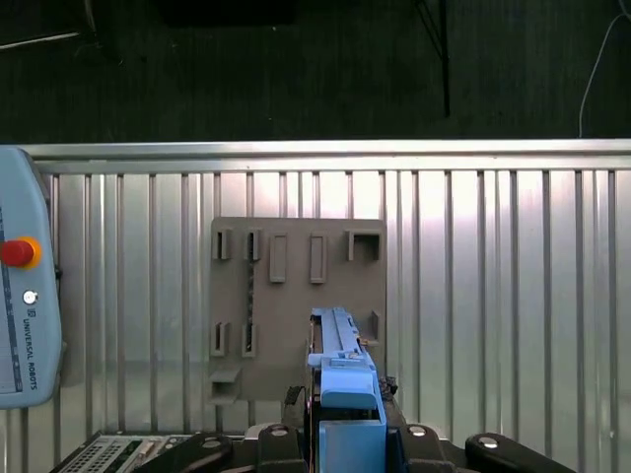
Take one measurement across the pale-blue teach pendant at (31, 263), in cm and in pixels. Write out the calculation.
Physical span ≈ 27.7 cm
Opposite edges: (31, 160), (31, 406)
Span in the image = 406 - 160 = 246 px
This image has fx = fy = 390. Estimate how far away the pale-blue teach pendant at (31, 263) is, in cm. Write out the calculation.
Distance from the camera = focal length × physical span / span in the image = 390 × 27.7 / 246 = 43.9 cm
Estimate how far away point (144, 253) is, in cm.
46.8
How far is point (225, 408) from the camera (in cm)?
46.6
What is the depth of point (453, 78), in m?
1.279
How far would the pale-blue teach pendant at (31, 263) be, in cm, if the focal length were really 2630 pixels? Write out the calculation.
Distance from the camera = focal length × physical span / span in the image = 2630 × 27.7 / 246 = 296.1 cm
